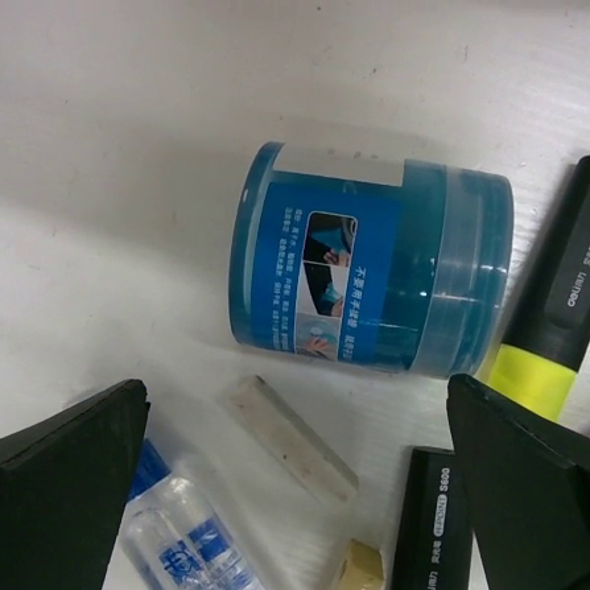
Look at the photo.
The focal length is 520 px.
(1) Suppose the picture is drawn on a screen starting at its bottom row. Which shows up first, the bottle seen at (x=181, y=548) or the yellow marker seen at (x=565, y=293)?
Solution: The bottle
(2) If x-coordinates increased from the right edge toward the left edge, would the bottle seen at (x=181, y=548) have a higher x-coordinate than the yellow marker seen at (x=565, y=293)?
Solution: Yes
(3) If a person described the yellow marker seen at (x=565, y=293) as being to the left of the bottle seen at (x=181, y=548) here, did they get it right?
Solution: No
